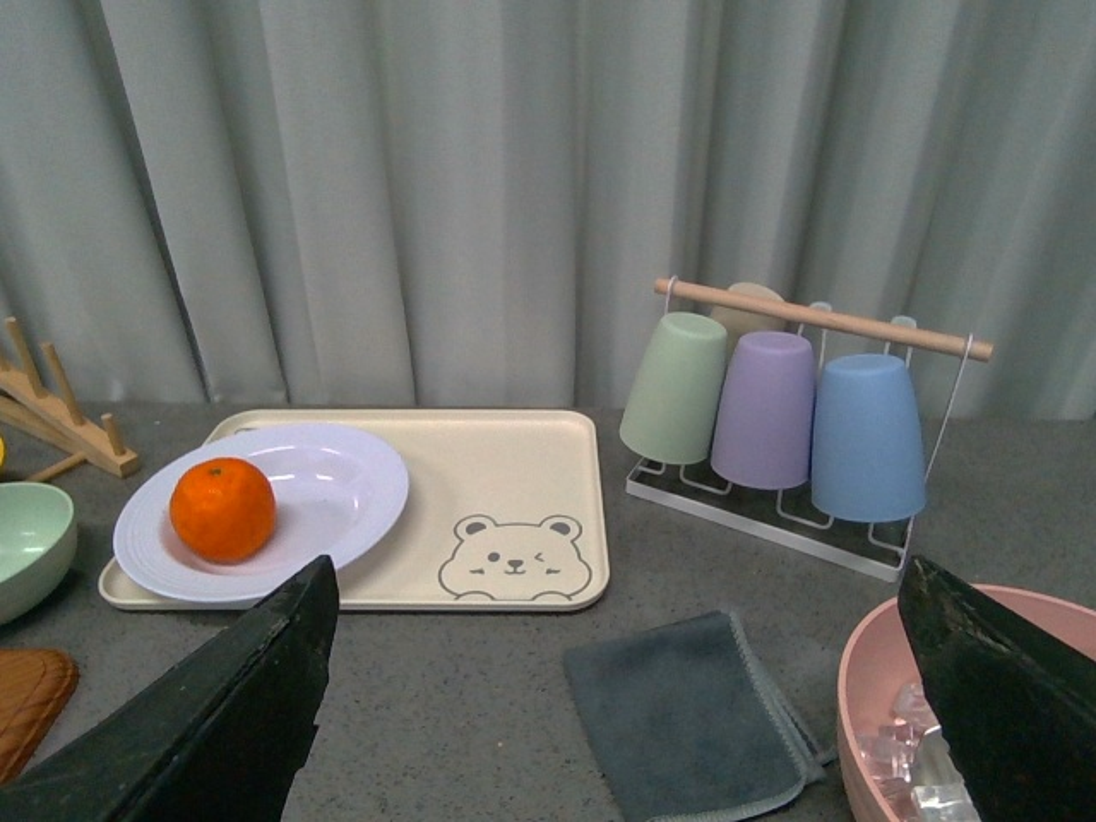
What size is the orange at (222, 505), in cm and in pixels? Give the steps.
Physical size: about 8.1 cm
Edge pixels: (222, 458), (222, 562)
Size in the image = 562 - 458 = 104 px
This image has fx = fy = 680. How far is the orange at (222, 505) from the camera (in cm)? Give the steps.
Distance = focal length * physical size / size in the image = 680 * 8.1 / 104 = 53.0 cm
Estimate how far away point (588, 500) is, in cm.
61.3
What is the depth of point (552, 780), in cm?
38.6
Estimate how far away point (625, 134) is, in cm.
64.0
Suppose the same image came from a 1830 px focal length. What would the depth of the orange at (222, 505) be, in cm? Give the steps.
Distance = focal length * physical size / size in the image = 1830 * 8.1 / 104 = 142.5 cm
